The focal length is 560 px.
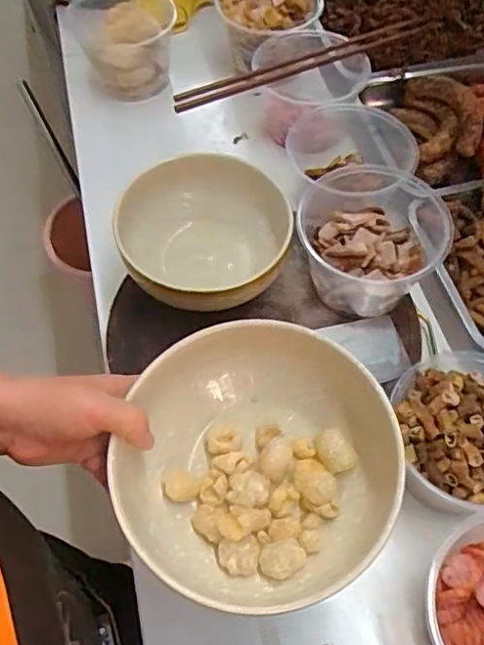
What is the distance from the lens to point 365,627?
53.2 cm

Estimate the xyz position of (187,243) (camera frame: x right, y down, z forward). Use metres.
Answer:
(-0.070, -0.101, 0.739)

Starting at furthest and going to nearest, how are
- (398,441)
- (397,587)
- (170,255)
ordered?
(170,255)
(397,587)
(398,441)

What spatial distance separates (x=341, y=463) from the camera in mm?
426

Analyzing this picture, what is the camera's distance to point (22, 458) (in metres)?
0.39

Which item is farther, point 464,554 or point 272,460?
point 464,554

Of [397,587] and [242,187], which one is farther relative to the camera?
[242,187]

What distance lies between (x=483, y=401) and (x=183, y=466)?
32.5 centimetres

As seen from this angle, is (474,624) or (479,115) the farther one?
(479,115)

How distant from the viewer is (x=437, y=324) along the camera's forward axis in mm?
701

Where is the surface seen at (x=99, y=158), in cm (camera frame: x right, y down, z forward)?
(-27.7, -31.7, 112.4)

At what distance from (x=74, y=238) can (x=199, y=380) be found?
125.8 centimetres

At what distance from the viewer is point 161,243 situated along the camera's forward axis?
0.74 m

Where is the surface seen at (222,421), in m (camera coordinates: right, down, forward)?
(-0.016, 0.084, 0.465)

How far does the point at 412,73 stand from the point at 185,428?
759mm

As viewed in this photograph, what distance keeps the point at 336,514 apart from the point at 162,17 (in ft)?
2.77

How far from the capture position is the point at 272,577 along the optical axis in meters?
0.39

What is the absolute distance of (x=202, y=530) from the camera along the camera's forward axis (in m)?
0.41

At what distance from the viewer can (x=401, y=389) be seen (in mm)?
553

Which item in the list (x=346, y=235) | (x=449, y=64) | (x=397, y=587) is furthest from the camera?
(x=449, y=64)

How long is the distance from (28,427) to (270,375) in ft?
0.61

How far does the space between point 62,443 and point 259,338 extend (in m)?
0.16

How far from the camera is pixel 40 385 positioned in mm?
379
